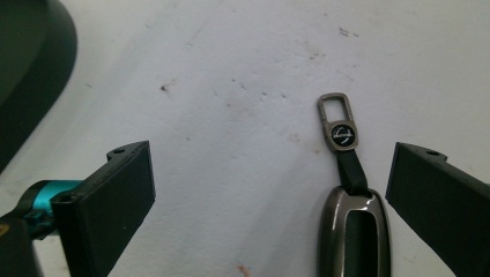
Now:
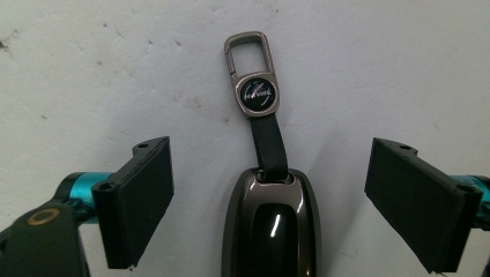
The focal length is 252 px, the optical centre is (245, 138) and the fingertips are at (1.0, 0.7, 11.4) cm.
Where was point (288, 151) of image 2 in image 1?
[367, 176]
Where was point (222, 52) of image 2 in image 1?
[314, 104]
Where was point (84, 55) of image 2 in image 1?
[218, 99]
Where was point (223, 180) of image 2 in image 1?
[314, 194]
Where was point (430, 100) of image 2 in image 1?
[464, 149]
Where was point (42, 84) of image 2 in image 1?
[188, 116]
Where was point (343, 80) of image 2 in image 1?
[400, 130]
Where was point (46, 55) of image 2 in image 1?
[193, 97]
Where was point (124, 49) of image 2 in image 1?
[246, 97]
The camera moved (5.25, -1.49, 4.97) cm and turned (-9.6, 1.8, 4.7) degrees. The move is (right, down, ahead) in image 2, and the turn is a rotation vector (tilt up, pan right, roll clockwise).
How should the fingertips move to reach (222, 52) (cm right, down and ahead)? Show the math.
In image 1: (314, 104)
Lens distortion: small
With the camera's turn undone = (314, 104) rotated by (9.6, -1.8, -4.7) degrees = (303, 55)
Parallax in x = 303 - 222 = 81 px
Pixels from centre = 303 - 245 = 58 px
Depth = (focal length · move right - pixels from centre · move ahead) / parallax = (252 · 5.25 - 58 · 4.97) / 81 = (1323 - 288.26) / 81 = 1034.74 / 81 = 12.8 cm
Right of the camera = (x - centre x) · depth / focal length = (222 - 245) · 12.8 / 252 = -1.2 cm
Down from the camera = (y - centre y) · depth / focal length = (52 - 138) · 12.8 / 252 = -4.4 cm
Offset = (right, down, depth) - fingertips = (-1.2, -4.4, 12.8) - (1.0, 0.7, 11.4) = (-2.2, -5.1, 1.4) cm
If I closed now, would that point be between the fingertips? no
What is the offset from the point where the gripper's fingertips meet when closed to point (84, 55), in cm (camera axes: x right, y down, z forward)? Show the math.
In image 1: (218, 99)
Lens distortion: small
With the camera's turn undone = (218, 99) rotated by (9.6, -1.8, -4.7) degrees = (204, 57)
Parallax in x = 204 - 84 = 120 px
Pixels from centre = 204 - 245 = -41 px
Depth = (focal length · move right - pixels from centre · move ahead) / parallax = (252 · 5.25 - (-41) · 4.97) / 120 = (1323 - (-203.77)) / 120 = 1526.77 / 120 = 12.7 cm
Right of the camera = (x - centre x) · depth / focal length = (84 - 245) · 12.7 / 252 = -8.1 cm
Down from the camera = (y - centre y) · depth / focal length = (55 - 138) · 12.7 / 252 = -4.2 cm
Offset = (right, down, depth) - fingertips = (-8.1, -4.2, 12.7) - (1.0, 0.7, 11.4) = (-9.1, -4.9, 1.3) cm
If I closed now, would that point be between the fingertips? no
